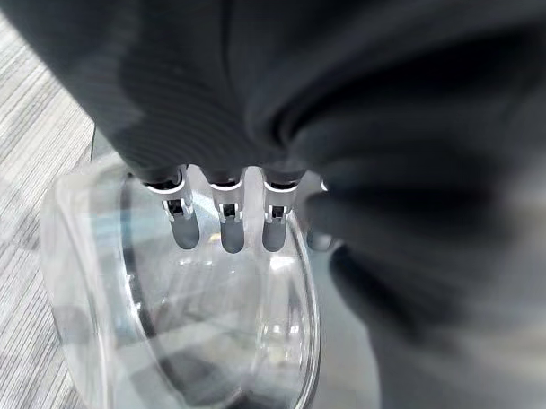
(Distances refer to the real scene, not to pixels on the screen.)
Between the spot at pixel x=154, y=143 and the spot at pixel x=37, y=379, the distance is 68.0 centimeters.
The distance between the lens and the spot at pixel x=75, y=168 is 55.4 centimeters.
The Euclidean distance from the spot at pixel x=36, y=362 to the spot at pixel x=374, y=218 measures 70.1 centimeters.
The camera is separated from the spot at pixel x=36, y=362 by 50.9 centimeters.
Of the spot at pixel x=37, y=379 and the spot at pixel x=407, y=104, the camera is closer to the spot at pixel x=407, y=104.
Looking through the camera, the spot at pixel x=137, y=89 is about 7.0 centimeters away.
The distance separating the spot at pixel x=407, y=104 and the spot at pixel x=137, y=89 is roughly 6.1 centimeters.
